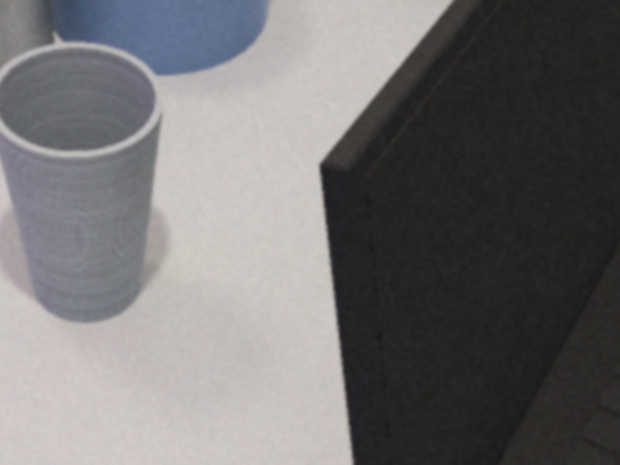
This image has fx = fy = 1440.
Tell me the depth offset from the cup seen at [80, 191] to the spot at pixel [65, 4].

roughly 17.2 centimeters

From this vantage point, how far off is the spot at pixel [195, 239]?

roughly 65.1 centimeters

If I'm looking through this camera, how far away is the spot at pixel [137, 78]?

roughly 57.2 centimeters

Please report the distance between the lens and the spot at pixel [87, 118].

roughly 59.6 centimeters

Need depth of the spot at pixel [133, 51] from the camera.

roughly 71.6 centimeters

